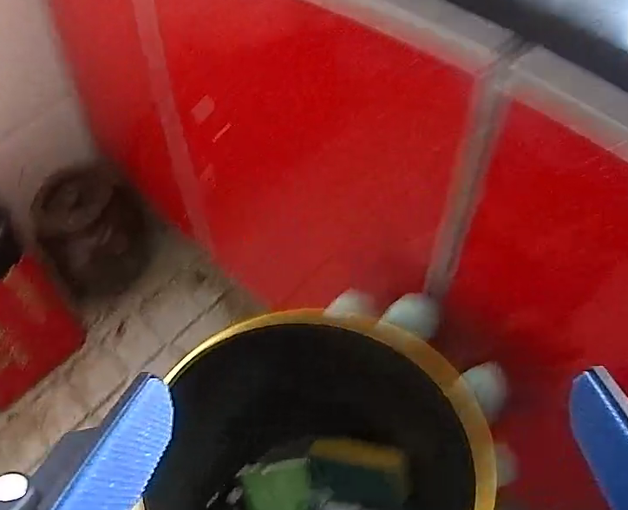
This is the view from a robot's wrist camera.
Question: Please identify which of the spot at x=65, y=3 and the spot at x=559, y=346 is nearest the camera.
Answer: The spot at x=559, y=346.

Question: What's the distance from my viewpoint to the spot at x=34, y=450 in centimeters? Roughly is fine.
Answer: 81 centimeters.

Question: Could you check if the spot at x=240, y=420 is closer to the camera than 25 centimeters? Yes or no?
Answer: No.

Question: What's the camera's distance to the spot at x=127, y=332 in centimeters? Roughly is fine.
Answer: 95 centimeters.

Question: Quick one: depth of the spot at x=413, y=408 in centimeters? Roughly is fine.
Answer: 42 centimeters.

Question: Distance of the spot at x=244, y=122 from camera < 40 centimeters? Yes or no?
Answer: No.

